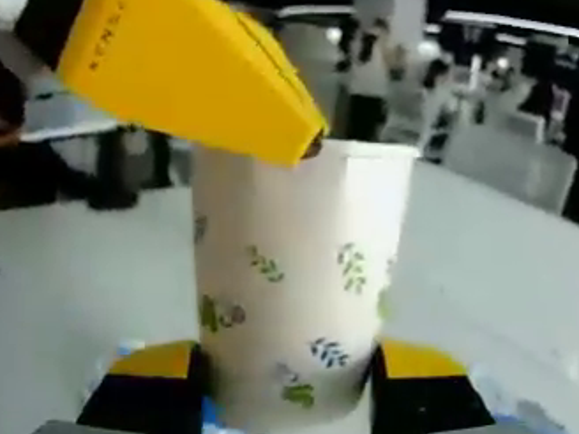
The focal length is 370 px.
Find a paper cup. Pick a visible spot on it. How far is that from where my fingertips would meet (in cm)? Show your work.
Where the fingertips would meet: pixel (308, 327), depth ≈ 12.8 cm
Paper cup: pixel (295, 242), depth ≈ 7.7 cm
Ahead = object depth - fingertip depth = 7.7 - 12.8 = -5.1 cm
Right of the fingertips ≈ -0.7 cm
Down from the fingertips ≈ -4.1 cm
Straight-line distance = sqrt(ahead^2 + right^2 + down^2) = sqrt((-5.1)^2 + (-0.7)^2 + (-4.1)^2) = 6.6 cm
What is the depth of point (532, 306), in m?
0.450
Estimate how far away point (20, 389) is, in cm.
25.5
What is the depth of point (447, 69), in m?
3.058
